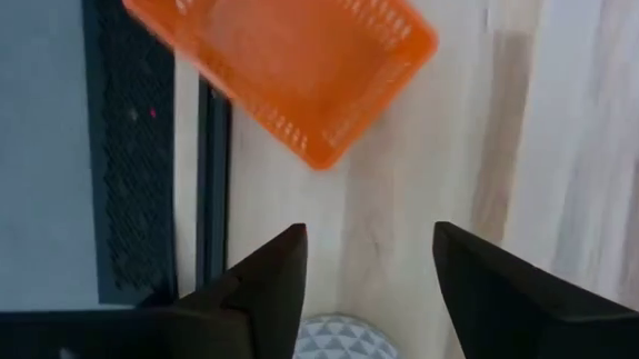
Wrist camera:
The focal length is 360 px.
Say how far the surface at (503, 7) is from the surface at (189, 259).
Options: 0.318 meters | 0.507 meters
0.318 meters
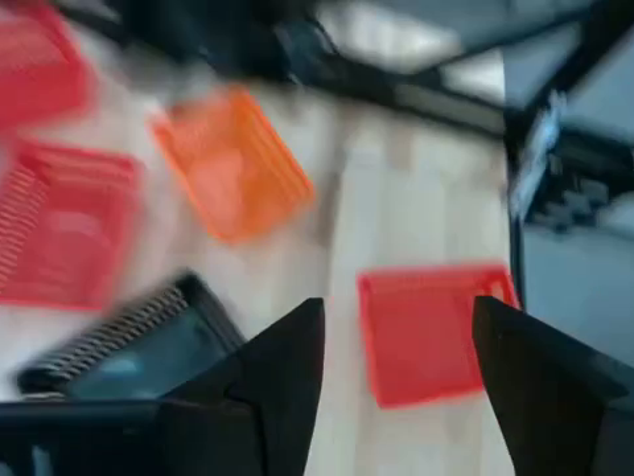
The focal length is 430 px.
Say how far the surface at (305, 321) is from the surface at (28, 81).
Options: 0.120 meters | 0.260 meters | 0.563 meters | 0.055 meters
0.563 meters
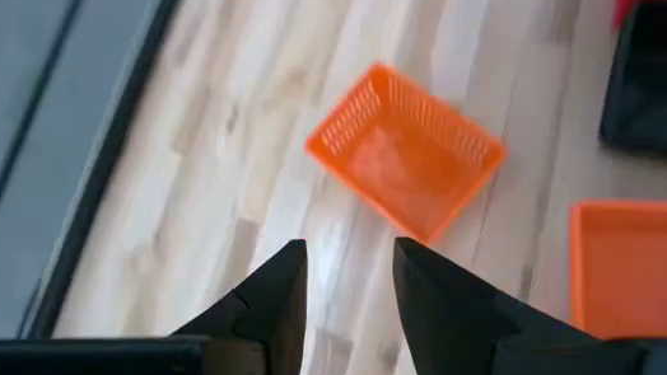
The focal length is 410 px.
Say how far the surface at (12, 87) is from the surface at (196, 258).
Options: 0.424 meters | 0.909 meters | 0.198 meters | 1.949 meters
1.949 meters
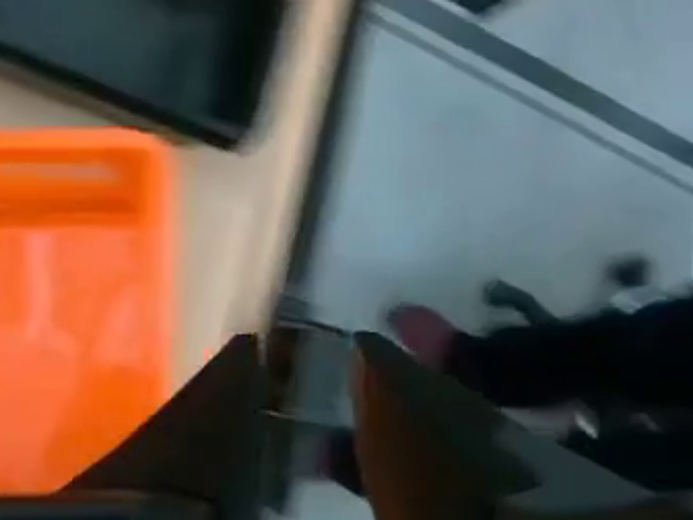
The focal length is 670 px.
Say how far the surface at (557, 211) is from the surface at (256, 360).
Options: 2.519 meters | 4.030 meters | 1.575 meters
1.575 meters
